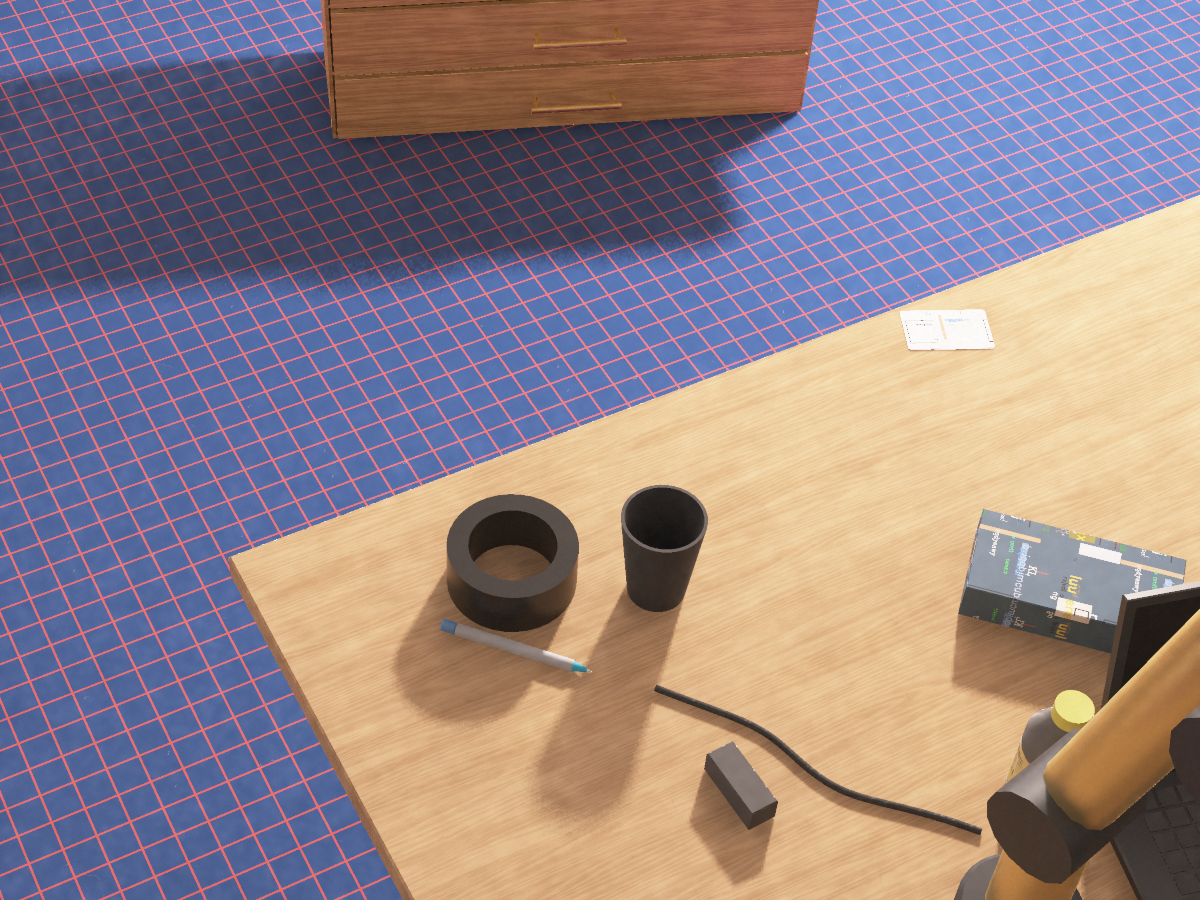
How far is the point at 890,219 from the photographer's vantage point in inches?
127.07

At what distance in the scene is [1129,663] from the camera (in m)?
1.538

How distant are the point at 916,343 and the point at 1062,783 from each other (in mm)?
690

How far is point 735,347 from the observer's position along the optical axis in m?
3.019

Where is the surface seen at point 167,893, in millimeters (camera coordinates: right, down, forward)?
(-512, 525, 2373)

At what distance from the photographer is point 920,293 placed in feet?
10.228

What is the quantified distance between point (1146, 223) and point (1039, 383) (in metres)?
0.278

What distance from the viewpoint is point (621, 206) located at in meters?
3.215

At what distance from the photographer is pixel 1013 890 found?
4.776ft

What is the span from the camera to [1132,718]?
1.252 m

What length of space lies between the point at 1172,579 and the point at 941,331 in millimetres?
367

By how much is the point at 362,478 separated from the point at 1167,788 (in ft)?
4.765

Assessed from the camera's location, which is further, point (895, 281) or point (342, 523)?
point (895, 281)

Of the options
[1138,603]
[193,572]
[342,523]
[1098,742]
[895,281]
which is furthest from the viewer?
[895,281]

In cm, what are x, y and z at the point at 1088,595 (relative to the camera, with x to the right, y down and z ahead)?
(41.7, 12.4, 170.9)

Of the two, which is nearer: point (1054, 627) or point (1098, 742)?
point (1098, 742)

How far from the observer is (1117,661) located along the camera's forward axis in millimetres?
1534
